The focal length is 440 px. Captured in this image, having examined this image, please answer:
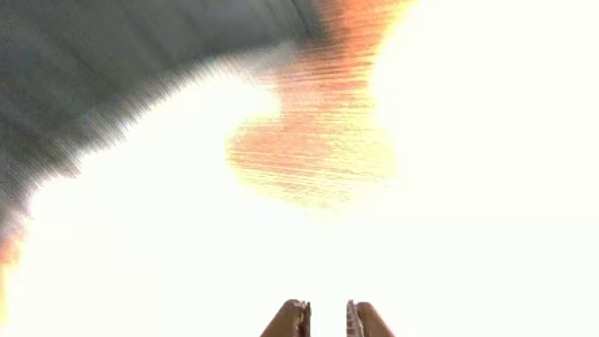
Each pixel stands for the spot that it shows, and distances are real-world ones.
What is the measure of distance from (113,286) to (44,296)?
0.233 m

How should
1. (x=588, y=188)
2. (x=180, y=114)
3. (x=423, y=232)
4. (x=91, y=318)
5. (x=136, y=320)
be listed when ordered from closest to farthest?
(x=588, y=188)
(x=423, y=232)
(x=180, y=114)
(x=136, y=320)
(x=91, y=318)

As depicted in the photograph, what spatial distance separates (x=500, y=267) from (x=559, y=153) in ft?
0.203

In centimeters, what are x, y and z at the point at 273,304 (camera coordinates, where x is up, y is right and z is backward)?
(-9.9, -1.8, -32.2)

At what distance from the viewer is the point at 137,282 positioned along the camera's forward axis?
45.8cm

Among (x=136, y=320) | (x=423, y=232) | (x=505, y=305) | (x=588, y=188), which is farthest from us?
(x=136, y=320)

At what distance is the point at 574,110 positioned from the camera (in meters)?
0.177

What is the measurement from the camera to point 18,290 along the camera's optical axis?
0.738 meters

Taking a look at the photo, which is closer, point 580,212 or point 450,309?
point 580,212

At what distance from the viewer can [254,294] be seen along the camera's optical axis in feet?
1.097

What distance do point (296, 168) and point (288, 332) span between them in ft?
0.709

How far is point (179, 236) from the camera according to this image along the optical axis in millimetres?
395

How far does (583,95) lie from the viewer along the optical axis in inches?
6.85

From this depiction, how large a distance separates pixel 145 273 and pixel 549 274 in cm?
37.1

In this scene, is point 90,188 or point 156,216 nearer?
point 156,216

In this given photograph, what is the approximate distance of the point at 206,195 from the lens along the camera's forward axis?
35.9 centimetres

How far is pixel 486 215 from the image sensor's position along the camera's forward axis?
8.19 inches

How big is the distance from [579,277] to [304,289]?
0.557ft

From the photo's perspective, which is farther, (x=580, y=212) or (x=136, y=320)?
(x=136, y=320)

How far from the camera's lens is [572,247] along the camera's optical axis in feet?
0.604

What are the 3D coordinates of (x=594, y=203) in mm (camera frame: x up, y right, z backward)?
(-15, 125, -176)

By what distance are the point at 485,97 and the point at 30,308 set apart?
759 mm

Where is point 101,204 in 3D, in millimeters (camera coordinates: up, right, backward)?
(-39, -215, -490)
